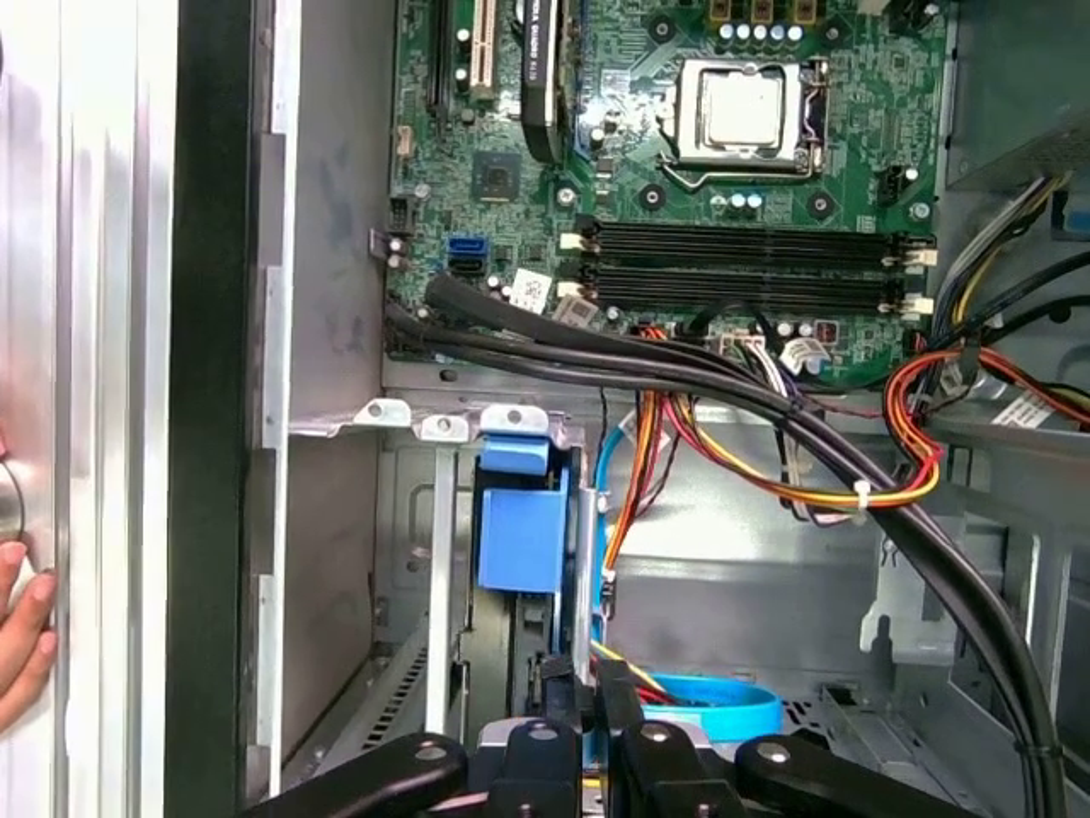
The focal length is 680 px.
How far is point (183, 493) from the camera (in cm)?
16.2
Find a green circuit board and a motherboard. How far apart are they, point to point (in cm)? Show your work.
Green circuit board: at (883, 106), depth ≈ 29.9 cm
Motherboard: at (712, 166), depth ≈ 30.0 cm
Gap across the image ≈ 8.1 cm
Depth gap = 30.0 − 29.9 = 0.1 cm
Straight-line distance = √(gap across the image² + depth gap²) = √(8.1² + 0.1²) = 8.1 cm
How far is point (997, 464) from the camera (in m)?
0.247
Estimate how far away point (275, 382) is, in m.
0.166
